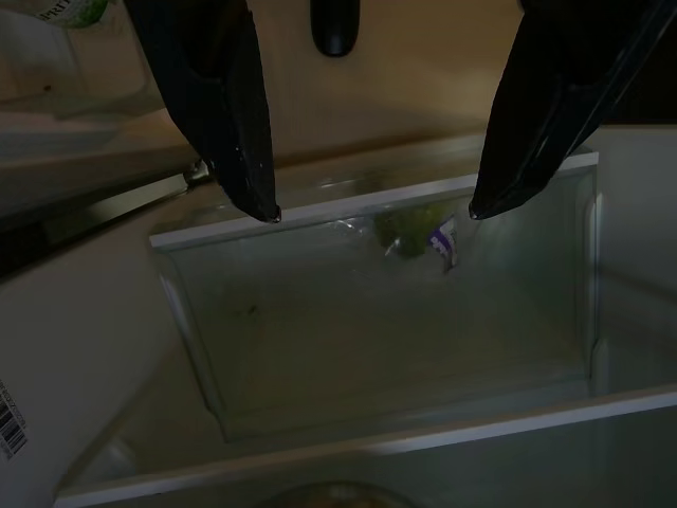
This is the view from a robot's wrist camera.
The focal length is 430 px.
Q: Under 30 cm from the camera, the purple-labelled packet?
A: no
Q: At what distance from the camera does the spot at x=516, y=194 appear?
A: 9.0 cm
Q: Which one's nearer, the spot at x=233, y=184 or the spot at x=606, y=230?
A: the spot at x=233, y=184
